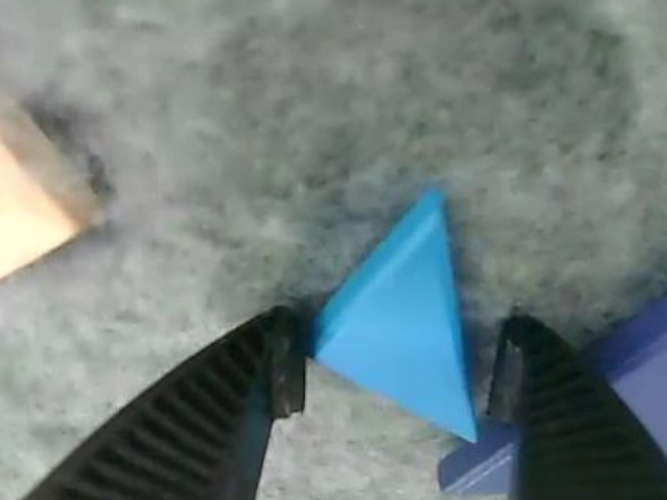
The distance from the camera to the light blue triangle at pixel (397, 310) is 107 mm.
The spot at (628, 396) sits 117 mm from the camera.
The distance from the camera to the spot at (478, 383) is 127 mm.
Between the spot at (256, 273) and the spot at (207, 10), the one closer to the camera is the spot at (207, 10).
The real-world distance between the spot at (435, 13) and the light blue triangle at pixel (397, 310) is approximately 43 mm.
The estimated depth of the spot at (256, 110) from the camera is 98 mm.
